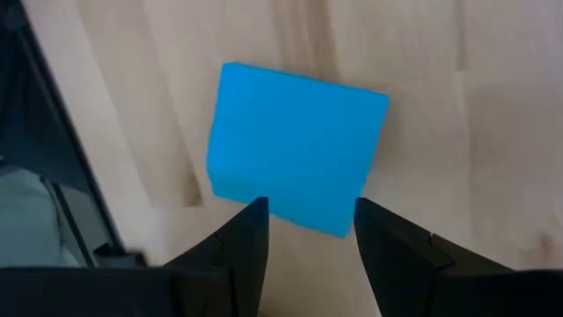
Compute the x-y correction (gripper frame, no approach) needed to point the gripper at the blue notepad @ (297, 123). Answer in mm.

The gripper should go 4 mm left and 26 mm up.

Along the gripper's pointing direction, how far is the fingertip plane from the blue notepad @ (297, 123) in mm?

Something like 29 mm.

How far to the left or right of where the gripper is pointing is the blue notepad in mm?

About 4 mm left.

